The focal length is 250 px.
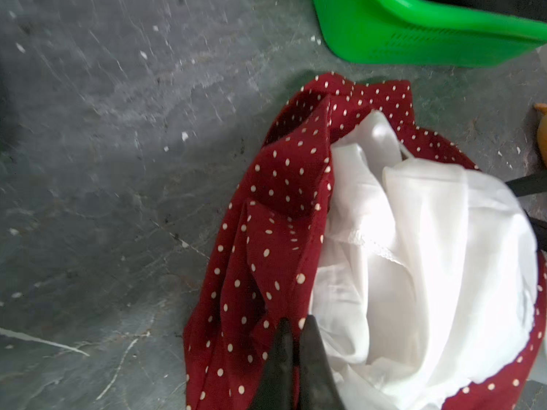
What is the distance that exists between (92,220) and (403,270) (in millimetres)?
188

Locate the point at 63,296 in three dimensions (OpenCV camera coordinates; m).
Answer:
(-0.123, 0.050, 0.160)

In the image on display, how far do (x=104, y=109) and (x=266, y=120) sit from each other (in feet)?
0.388

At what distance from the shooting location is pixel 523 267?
113mm

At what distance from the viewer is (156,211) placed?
0.181 m

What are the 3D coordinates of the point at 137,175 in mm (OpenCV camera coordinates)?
(-94, -20, 182)

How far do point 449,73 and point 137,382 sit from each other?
17.20 inches

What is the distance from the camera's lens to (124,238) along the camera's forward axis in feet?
0.570

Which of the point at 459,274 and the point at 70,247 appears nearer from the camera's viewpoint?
the point at 459,274

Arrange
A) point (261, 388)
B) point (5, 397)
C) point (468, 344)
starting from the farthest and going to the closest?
point (5, 397), point (468, 344), point (261, 388)

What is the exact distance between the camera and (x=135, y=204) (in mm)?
179

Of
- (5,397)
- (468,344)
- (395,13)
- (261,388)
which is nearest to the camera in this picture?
(261,388)

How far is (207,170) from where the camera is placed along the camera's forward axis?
195mm

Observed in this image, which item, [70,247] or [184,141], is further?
[184,141]

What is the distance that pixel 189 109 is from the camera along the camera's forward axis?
0.201m

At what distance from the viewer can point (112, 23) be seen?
19.8 cm

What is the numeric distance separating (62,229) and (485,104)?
474mm

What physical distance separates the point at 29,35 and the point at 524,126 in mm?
567

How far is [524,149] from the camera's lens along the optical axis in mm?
318

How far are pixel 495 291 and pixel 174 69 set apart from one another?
25.0 centimetres

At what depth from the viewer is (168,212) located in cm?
18.3

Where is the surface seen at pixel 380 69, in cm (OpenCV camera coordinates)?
(12.3, -14.6, 26.6)
